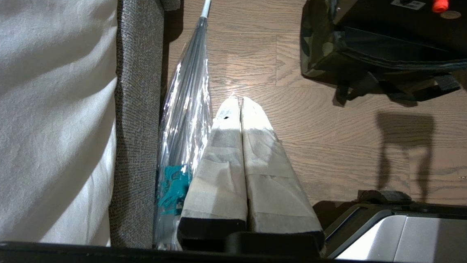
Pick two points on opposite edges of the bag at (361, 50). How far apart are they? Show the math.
Real size ≈ 33.4 cm
Endpoints: (303, 11), (431, 98)
Apparent size = √((431 − 303)² + (98 − 11)²) = 155 px
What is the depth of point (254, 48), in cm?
65.2
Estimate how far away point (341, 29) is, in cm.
48.2
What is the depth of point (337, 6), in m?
0.478
